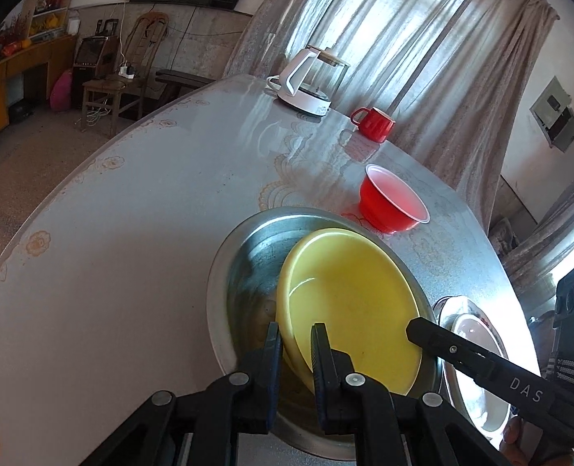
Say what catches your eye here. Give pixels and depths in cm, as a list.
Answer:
- yellow bowl (349,301): 17.8 cm
- round table (113,239): 16.3 cm
- large steel bowl (248,256): 14.8 cm

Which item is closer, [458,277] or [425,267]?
[425,267]

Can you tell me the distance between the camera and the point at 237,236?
14.5 cm

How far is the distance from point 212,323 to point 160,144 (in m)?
0.251

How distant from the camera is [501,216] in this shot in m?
2.089

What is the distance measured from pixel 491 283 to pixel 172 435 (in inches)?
25.83

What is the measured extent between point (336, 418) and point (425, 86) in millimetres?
2020

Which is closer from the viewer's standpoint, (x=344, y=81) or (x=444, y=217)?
(x=444, y=217)

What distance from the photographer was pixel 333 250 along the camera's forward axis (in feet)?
0.556

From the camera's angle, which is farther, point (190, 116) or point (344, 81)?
point (344, 81)

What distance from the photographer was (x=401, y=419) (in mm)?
55

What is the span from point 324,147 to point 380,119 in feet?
0.998

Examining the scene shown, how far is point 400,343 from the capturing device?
0.518 ft

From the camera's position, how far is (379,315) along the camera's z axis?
17.5 cm

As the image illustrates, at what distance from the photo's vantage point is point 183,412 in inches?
2.30

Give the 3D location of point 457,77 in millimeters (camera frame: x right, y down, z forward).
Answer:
(1180, -1169, 1235)

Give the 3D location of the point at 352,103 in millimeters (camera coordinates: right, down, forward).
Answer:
(464, -959, 1627)

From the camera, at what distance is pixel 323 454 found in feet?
0.240
